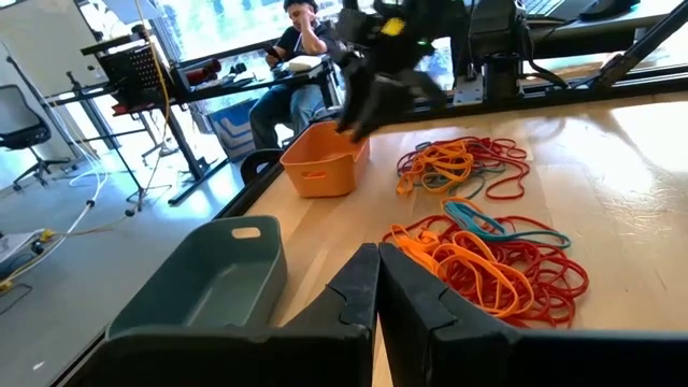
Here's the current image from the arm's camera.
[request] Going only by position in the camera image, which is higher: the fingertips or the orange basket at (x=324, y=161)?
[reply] The orange basket at (x=324, y=161).
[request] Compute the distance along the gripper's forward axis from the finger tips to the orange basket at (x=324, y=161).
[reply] Around 33.8cm.
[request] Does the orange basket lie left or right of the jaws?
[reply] Left.
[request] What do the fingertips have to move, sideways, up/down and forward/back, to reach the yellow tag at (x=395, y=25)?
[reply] Right: 4.1cm, up: 10.2cm, forward: 32.0cm.
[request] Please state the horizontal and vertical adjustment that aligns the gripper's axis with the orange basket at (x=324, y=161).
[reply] Left: 4.1cm, down: 5.5cm.
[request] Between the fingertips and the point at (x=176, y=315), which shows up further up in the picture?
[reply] The fingertips.
